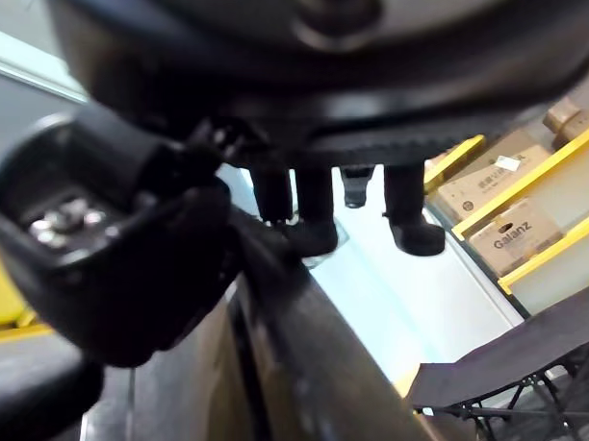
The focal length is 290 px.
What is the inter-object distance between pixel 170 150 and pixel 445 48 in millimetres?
53

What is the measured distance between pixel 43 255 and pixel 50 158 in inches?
0.78

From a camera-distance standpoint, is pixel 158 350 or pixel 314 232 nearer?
pixel 158 350

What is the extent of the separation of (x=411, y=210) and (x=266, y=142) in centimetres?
8.5

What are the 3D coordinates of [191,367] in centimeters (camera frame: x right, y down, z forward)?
(-2.7, 3.9, 7.7)

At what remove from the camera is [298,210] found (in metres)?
0.129

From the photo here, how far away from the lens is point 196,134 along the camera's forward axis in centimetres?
6.0

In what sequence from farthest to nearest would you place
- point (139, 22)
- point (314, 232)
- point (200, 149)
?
point (314, 232) > point (200, 149) > point (139, 22)

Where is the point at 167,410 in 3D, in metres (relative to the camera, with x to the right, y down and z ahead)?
(-0.032, 0.048, 0.073)

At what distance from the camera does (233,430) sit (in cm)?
6.1

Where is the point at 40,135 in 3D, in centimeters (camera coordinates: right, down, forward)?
(-4.9, -1.6, 5.8)

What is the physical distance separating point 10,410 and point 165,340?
2.9 cm

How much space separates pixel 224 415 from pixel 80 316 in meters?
0.037

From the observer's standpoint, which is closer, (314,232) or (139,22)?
(139,22)

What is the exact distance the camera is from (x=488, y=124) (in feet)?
0.182

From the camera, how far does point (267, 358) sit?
63 mm

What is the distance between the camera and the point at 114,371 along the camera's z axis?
7.2cm

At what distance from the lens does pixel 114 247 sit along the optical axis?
0.055m

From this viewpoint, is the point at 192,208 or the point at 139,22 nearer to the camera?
the point at 139,22

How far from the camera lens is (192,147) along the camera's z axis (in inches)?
2.51

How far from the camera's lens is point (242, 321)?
0.242 ft

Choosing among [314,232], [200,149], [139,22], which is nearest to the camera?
[139,22]

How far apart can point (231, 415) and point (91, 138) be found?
0.209 ft
